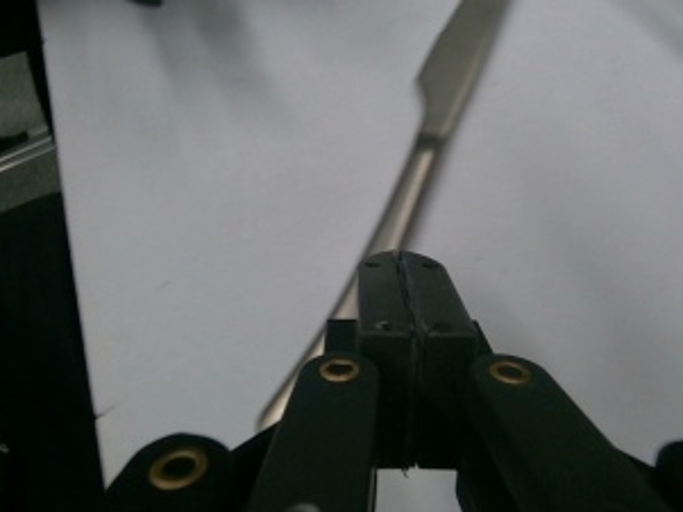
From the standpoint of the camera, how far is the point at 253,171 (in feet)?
0.608

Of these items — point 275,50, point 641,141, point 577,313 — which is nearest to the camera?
point 577,313

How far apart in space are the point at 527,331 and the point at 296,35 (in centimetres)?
15.8

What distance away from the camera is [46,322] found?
0.255 metres

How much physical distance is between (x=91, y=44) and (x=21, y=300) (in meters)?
0.138

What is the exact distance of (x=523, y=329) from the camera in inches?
5.53

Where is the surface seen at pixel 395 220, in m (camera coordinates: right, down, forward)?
(0.018, -0.012, 0.163)

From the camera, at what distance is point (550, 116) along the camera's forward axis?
17.1cm

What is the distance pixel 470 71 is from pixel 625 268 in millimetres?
92

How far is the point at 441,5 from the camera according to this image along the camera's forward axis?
206 mm

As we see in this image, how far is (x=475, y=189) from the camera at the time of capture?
0.164m

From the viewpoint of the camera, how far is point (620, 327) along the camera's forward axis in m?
0.136

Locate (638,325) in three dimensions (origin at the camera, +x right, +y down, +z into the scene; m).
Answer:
(0.082, 0.019, 0.135)

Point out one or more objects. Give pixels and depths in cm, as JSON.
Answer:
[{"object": "knife", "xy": [420, 175], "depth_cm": 16.9}]

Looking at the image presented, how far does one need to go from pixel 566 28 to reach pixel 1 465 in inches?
11.59

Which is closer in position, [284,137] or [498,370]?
[498,370]

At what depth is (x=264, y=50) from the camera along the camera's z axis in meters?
0.214

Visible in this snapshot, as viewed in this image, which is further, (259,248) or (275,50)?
(275,50)
